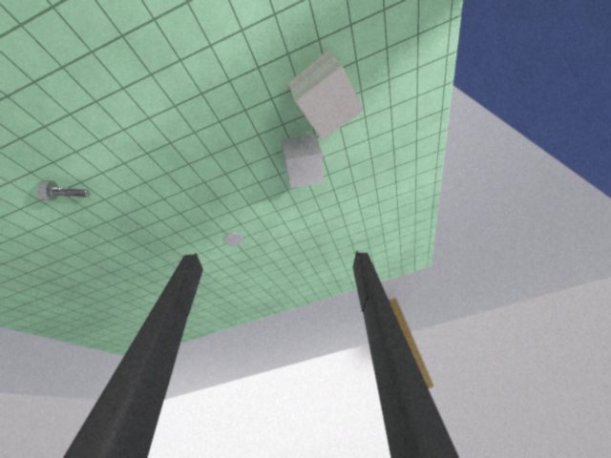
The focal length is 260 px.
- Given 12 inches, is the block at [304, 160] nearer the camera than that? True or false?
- True.
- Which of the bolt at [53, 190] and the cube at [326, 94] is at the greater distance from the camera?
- The bolt.
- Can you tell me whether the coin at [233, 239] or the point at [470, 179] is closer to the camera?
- The coin at [233, 239].
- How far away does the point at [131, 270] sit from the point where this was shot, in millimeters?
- 360 millimeters.
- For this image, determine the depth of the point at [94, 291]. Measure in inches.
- 15.0 inches.
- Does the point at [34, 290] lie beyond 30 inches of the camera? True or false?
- False.
